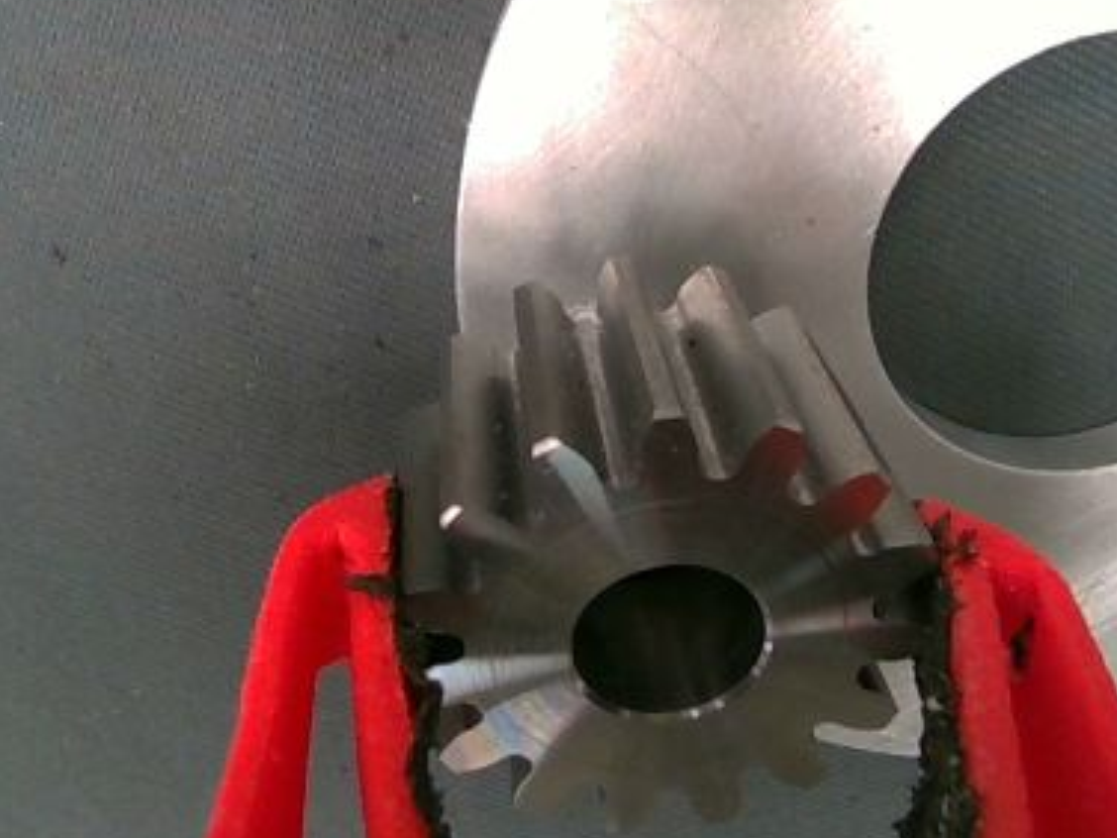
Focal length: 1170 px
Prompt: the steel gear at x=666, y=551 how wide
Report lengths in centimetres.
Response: roughly 3.6 centimetres

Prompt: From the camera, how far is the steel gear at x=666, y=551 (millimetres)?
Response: roughly 84 millimetres

